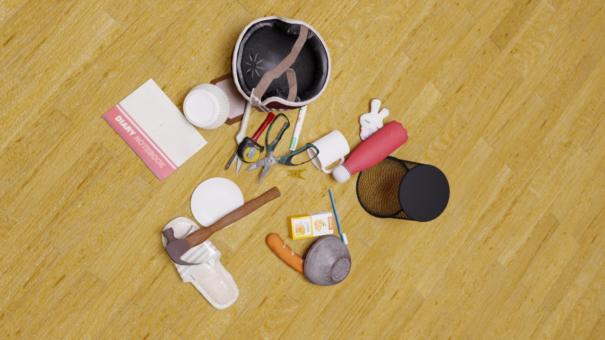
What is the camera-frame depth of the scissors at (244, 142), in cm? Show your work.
Edge pixels: (249, 102), (227, 169)
Physical span parallel to the image plane ≈ 18.3 cm
Span in the image = √((249 - 227)² + (169 - 102)²) = 71 px
Focal length ≈ 430 px
Depth = focal length × physical span / span in the image = 430 × 18.3 / 71 = 110.8 cm
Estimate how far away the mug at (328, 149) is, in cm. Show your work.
Edge pixels: (314, 164), (345, 138)
Physical span parallel to the image plane ≈ 11.1 cm
Span in the image = √((345 - 314)² + (164 - 138)²) = 40 px
Depth = focal length × physical span / span in the image = 430 × 11.1 / 40 = 119.3 cm
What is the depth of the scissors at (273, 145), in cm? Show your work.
Edge pixels: (246, 169), (287, 129)
Physical span parallel to the image plane ≈ 15.2 cm
Span in the image = √((287 - 246)² + (169 - 129)²) = 57 px
Depth = focal length × physical span / span in the image = 430 × 15.2 / 57 = 114.7 cm
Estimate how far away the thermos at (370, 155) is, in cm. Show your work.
Edge pixels: (335, 179), (403, 127)
Physical span parallel to the image plane ≈ 23.6 cm
Span in the image = √((403 - 335)² + (179 - 127)²) = 86 px
Depth = focal length × physical span / span in the image = 430 × 23.6 / 86 = 118.0 cm
